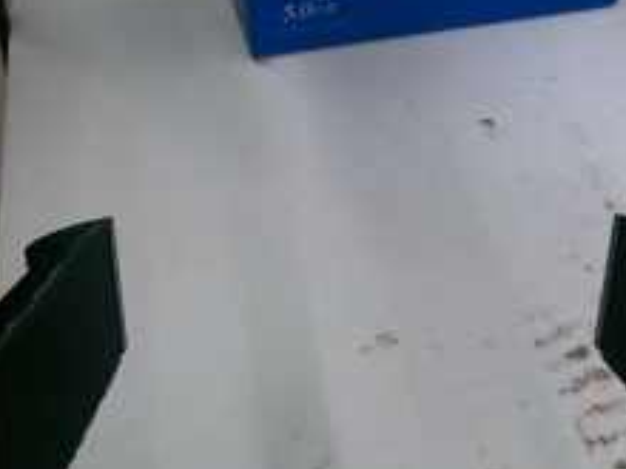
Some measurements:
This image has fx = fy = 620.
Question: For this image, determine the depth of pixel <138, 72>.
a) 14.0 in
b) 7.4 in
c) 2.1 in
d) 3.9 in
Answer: a)

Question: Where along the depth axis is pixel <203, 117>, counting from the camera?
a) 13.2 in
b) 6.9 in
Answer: a)

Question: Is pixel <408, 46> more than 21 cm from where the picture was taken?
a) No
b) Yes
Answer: b)

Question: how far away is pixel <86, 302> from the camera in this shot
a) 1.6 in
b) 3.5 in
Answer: b)

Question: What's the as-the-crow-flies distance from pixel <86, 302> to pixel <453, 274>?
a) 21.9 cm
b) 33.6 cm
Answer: a)

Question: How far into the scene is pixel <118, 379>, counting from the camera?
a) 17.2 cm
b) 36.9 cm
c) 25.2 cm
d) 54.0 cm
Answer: c)

